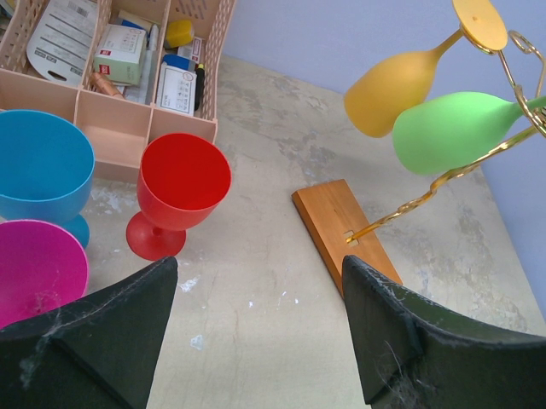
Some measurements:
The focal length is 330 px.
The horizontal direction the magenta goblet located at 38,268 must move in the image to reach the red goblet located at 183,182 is right.
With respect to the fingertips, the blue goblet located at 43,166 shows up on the left side of the frame.
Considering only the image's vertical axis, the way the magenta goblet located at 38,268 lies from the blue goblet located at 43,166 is down.
